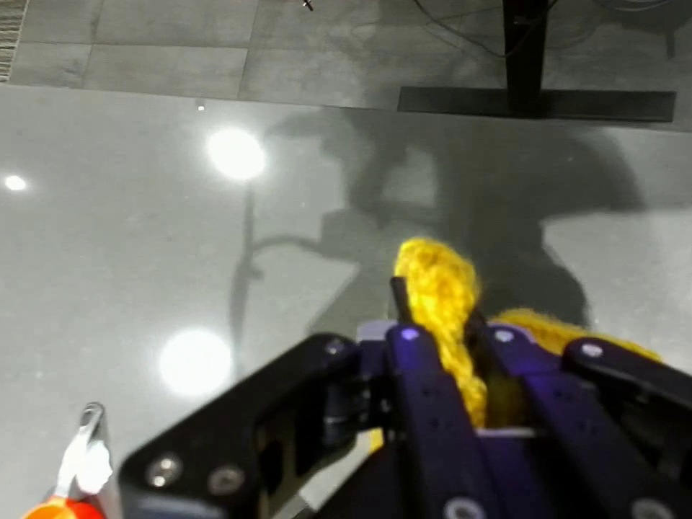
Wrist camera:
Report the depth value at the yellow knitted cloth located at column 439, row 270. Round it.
0.16 meters

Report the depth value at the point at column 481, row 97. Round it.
1.23 meters

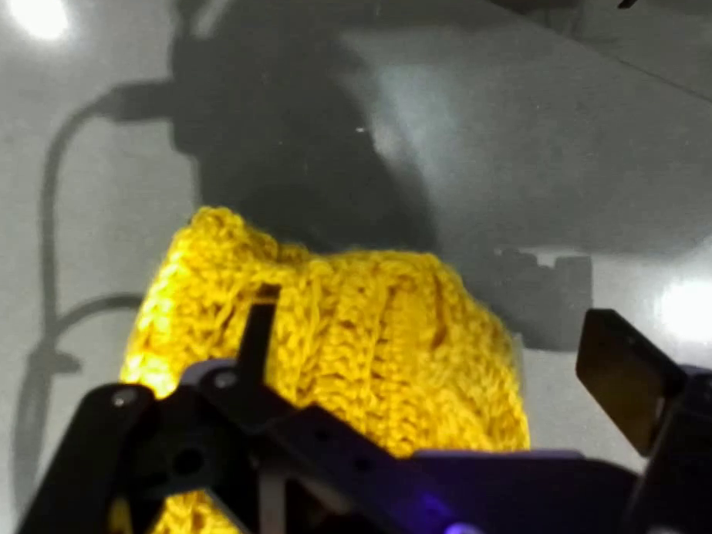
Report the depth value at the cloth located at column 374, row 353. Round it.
0.17 meters

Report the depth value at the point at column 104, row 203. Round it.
0.23 meters

